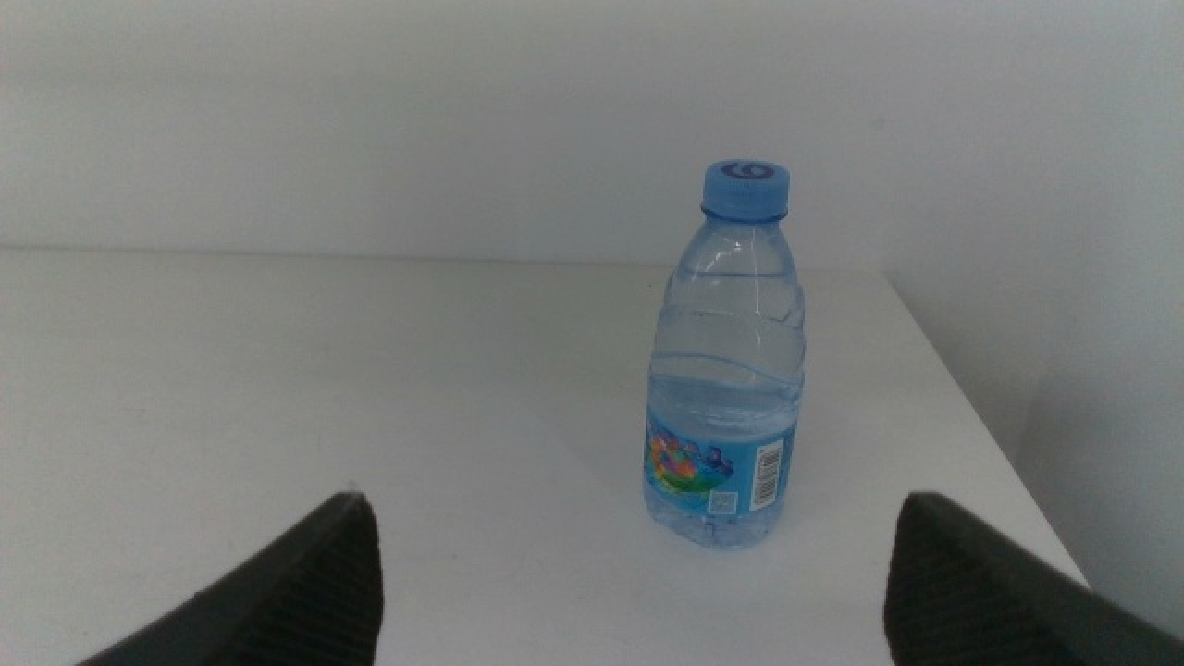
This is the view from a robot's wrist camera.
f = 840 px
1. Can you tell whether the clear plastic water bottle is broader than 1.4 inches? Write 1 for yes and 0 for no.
1
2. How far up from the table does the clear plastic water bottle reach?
6.8 inches
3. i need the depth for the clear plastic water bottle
13.0 inches
